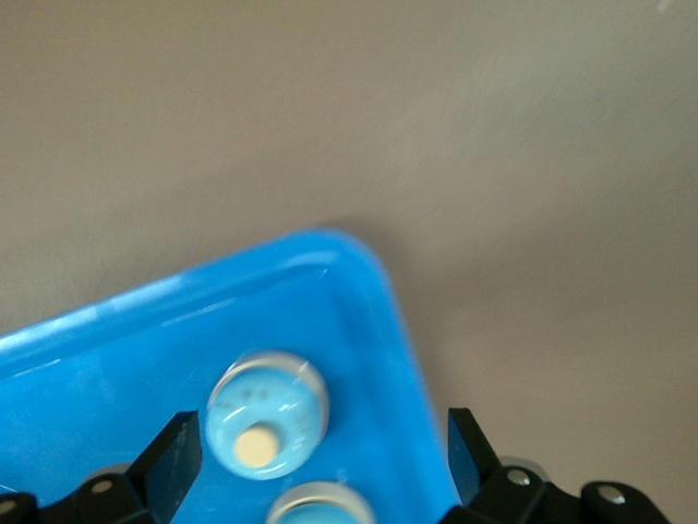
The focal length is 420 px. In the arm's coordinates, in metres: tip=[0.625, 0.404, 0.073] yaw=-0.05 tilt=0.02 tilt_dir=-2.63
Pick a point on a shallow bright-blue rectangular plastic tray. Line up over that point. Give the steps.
Shallow bright-blue rectangular plastic tray: pixel (95, 377)
Where the gripper would land: (333, 353)
Offset right in the picture ≈ -0.134 m
Offset up in the picture ≈ -0.012 m
Picture right, in the arm's axes = (cos(yaw), sin(yaw)) = (cos(-0.05), sin(-0.05)) = (0.999, -0.050)
Picture up, in the arm's axes = (-sin(yaw), cos(yaw)) = (0.050, 0.999)
Move = offset right × picture right + offset up × picture up = -0.134 × (0.999, -0.050) + (-0.012) × (0.050, 0.999) = (-0.134, -0.005) m
Target = tip + move = (0.625, 0.404) + (-0.134, -0.005) = (0.491, 0.399) m
Length of the move = √((-0.134)² + (-0.005)²) = 0.134 m
Lined up before moving (within 0.02 m)? 0.134 ≥ 0.02, so no
